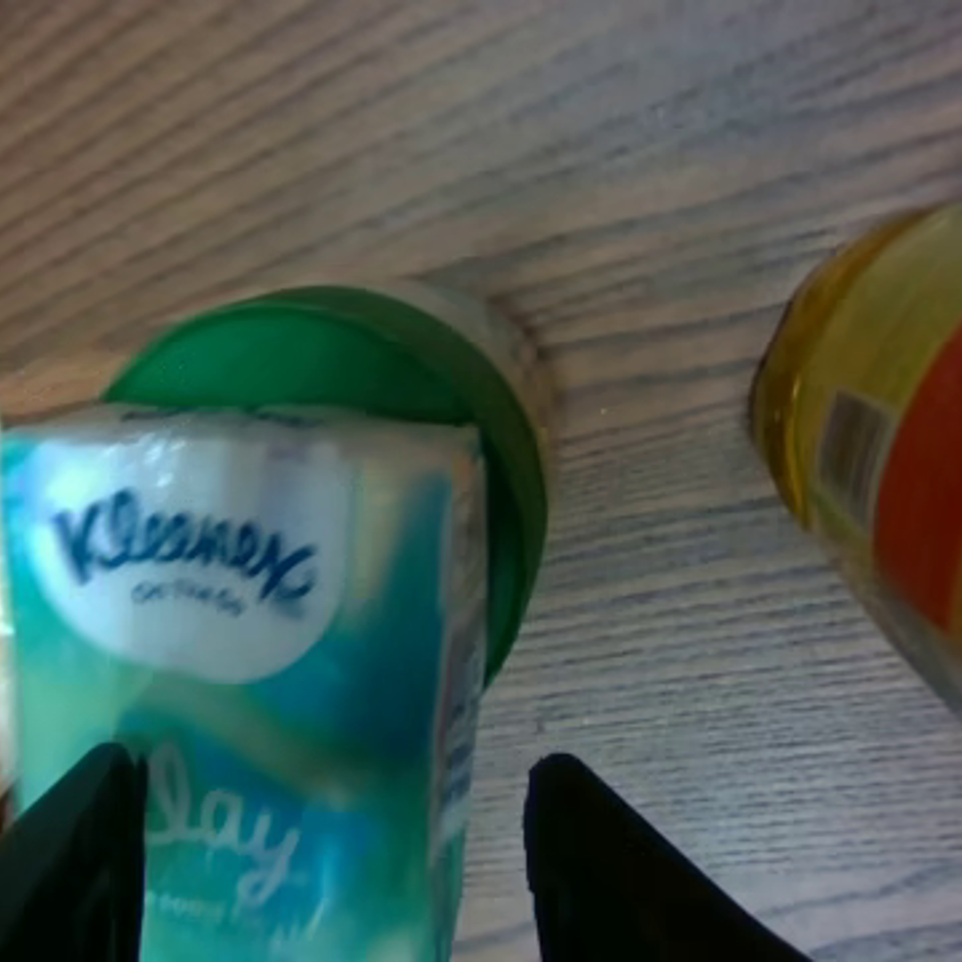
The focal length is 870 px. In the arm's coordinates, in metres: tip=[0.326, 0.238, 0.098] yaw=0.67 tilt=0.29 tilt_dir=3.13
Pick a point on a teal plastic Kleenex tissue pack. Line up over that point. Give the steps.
Teal plastic Kleenex tissue pack: pixel (244, 549)
Going straight down, the gripper lands at: (356, 795)
Offset right in the picture ≈ -0.012 m
Offset up in the picture ≈ 0.028 m
Picture right, in the arm's axes = (cos(yaw), sin(yaw)) = (cos(0.67), sin(0.67)) = (0.784, 0.621)
Picture up, in the arm's axes = (-sin(yaw), cos(yaw)) = (-0.621, 0.784)
Move = offset right × picture right + offset up × picture up = -0.012 × (0.784, 0.621) + 0.028 × (-0.621, 0.784) = (-0.027, 0.015) m
New position = tip + move = (0.326, 0.238) + (-0.027, 0.015) = (0.299, 0.253) m
Distance to move = √((-0.027)² + 0.015²) = 0.031 m
Lined up to begin with (within 0.02 m)? 0.031 ≥ 0.02, so no
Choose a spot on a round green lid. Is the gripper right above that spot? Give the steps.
Round green lid: pixel (308, 346)
Going straight down, the gripper lands at: (356, 795)
Offset right in the picture ≈ -0.013 m
Offset up in the picture ≈ 0.046 m
Picture right, in the arm's axes = (cos(yaw), sin(yaw)) = (cos(0.67), sin(0.67)) = (0.784, 0.621)
Picture up, in the arm's axes = (-sin(yaw), cos(yaw)) = (-0.621, 0.784)
Move = offset right × picture right + offset up × picture up = -0.013 × (0.784, 0.621) + 0.046 × (-0.621, 0.784) = (-0.039, 0.028) m
New position = tip + move = (0.326, 0.238) + (-0.039, 0.028) = (0.287, 0.266) m
Distance to move = √((-0.039)² + 0.028²) = 0.048 m
Lined up (within 0.02 m)? 0.048 ≥ 0.02, so no
